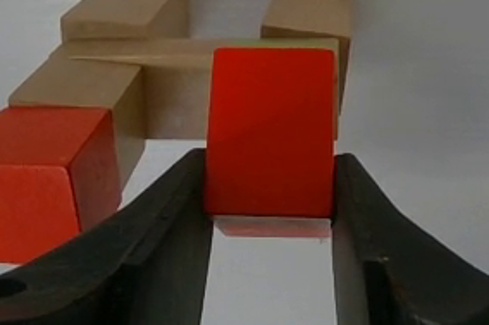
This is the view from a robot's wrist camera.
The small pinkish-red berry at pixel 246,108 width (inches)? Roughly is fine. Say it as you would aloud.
Not in this picture
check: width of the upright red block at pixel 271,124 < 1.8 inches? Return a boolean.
True
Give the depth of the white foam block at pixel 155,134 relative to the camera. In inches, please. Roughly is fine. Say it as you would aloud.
Not in this picture
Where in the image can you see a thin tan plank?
145,50
